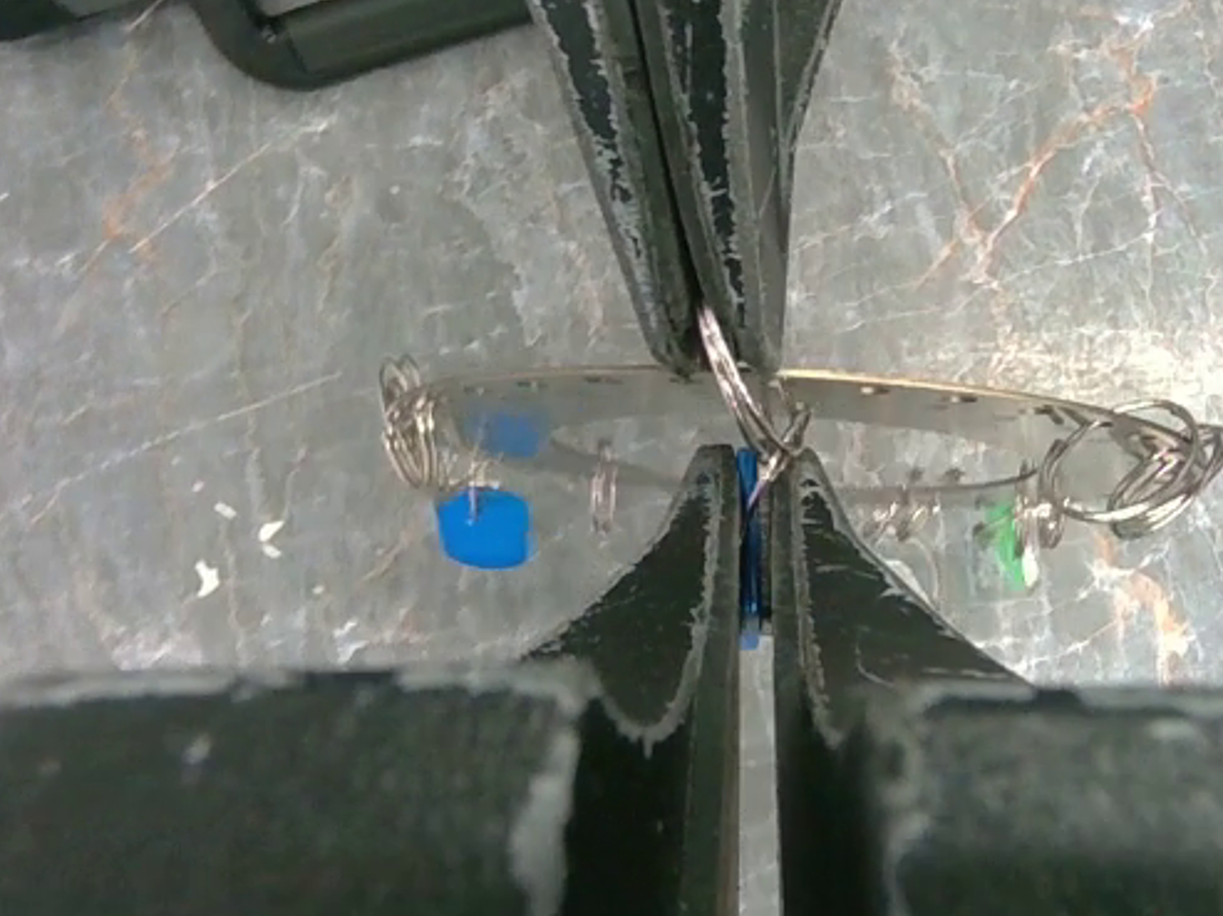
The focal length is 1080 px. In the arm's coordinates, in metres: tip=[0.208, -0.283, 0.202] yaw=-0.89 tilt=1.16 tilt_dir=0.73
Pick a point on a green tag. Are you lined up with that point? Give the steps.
Green tag: at (1010, 554)
Spot straight below the gripper: (837, 559)
Error right in the picture ≈ 0.052 m
Error up in the picture ≈ 0.001 m
Picture right, in the arm's axes = (cos(yaw), sin(yaw)) = (cos(-0.89), sin(-0.89)) = (0.629, -0.777)
Picture up, in the arm's axes = (-sin(yaw), cos(yaw)) = (0.777, 0.629)
Move = error right × picture right + error up × picture up = 0.052 × (0.629, -0.777) + 0.001 × (0.777, 0.629) = (0.033, -0.040) m
Target = tip + move = (0.208, -0.283) + (0.033, -0.040) = (0.241, -0.323) m
Distance to move = √(0.033² + (-0.040)²) = 0.052 m
Lined up (within 0.02 m)? 0.052 ≥ 0.02, so no
